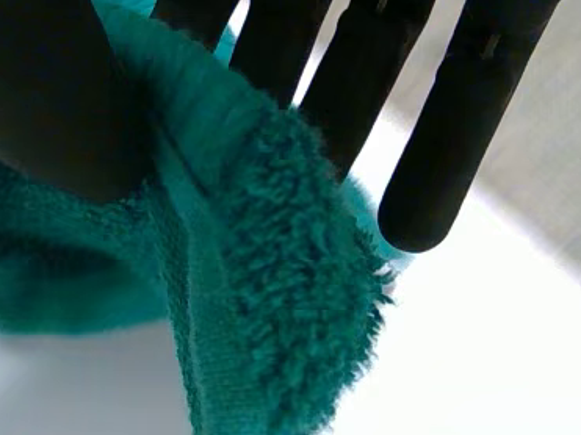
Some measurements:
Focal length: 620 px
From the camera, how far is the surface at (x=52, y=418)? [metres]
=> 0.151 m.
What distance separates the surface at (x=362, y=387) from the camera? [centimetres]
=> 22.5 cm.
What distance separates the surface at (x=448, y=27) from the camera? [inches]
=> 21.4 in.
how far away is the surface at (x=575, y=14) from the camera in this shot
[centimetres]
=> 50.6 cm.
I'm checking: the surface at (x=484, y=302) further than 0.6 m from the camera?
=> No.
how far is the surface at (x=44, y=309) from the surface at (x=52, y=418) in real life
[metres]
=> 0.029 m.
